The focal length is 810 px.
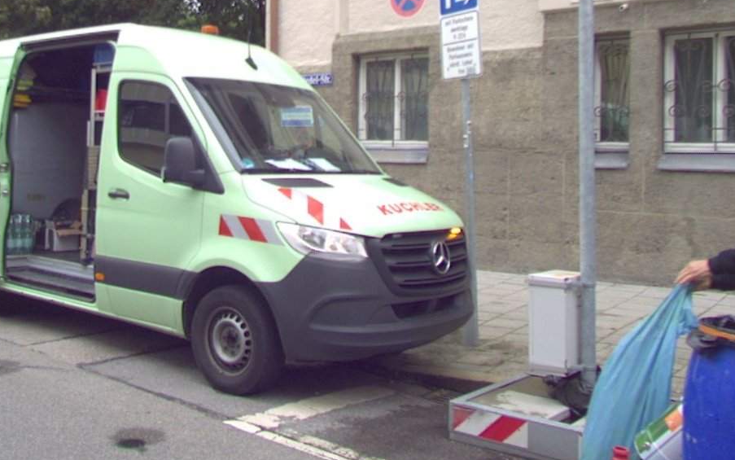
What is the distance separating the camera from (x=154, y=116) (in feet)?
19.0

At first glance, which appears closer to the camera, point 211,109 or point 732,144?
point 211,109

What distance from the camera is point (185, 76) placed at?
550 cm

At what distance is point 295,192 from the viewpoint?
202 inches

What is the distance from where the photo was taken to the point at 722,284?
940cm

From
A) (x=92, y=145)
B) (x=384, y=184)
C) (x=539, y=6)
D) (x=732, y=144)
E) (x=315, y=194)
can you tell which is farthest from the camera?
(x=539, y=6)

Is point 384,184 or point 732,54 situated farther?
point 732,54

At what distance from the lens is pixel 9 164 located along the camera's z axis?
22.5ft

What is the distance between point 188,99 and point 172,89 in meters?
0.22

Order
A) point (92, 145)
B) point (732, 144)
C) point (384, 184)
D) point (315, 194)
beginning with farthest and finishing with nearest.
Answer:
point (732, 144)
point (92, 145)
point (384, 184)
point (315, 194)

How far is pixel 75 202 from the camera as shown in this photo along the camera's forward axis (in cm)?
781

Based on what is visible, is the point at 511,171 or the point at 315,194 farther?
the point at 511,171

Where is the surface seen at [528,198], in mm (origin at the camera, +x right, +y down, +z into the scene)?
(1868, -395, 10386)

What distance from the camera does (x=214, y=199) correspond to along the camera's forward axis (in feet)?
17.4

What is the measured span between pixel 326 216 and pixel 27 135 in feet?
12.1

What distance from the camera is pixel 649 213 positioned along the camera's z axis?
9.69 metres

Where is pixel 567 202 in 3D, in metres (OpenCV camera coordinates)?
(2.25, -0.35, 10.15)

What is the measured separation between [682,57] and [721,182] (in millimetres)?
1372

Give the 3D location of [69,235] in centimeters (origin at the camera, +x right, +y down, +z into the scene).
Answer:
(-278, 8, 733)

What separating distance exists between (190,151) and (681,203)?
20.1 ft

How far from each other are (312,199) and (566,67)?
576 centimetres

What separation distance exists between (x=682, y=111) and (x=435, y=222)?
535 centimetres

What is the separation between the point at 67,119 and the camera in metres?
7.55
